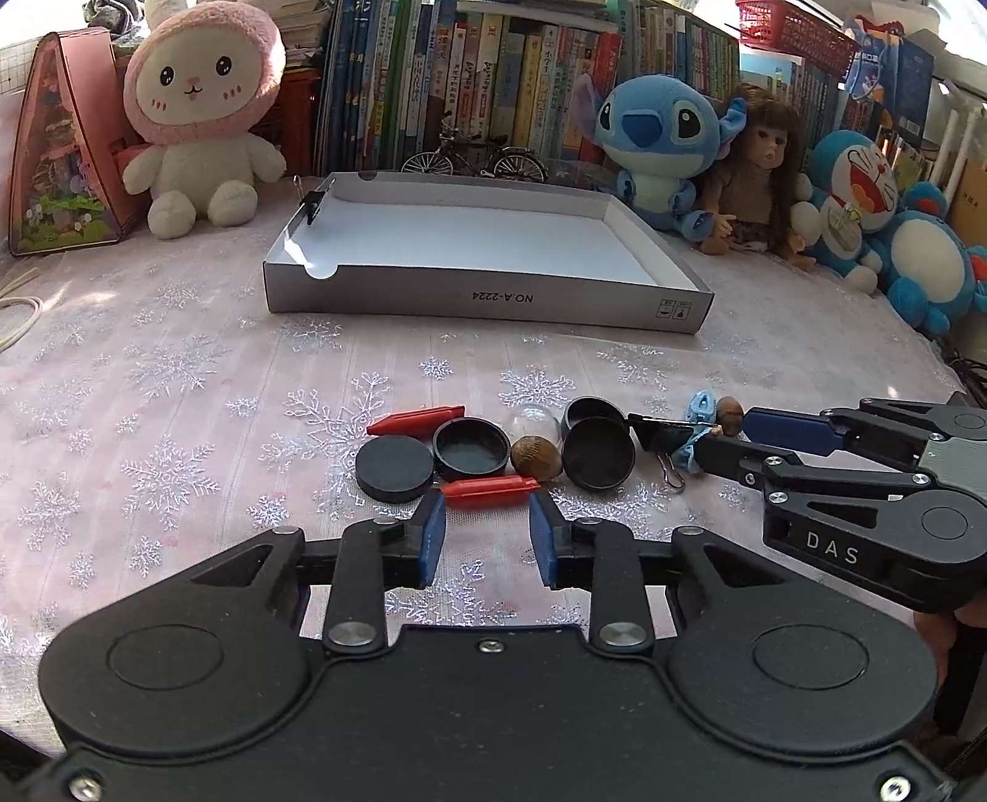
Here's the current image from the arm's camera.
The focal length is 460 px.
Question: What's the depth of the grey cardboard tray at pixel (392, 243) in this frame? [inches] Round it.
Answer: 14

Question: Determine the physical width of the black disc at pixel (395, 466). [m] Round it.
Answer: 0.03

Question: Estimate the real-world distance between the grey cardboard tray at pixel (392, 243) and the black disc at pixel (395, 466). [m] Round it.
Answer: 0.23

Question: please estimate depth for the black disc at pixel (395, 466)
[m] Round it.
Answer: 0.19

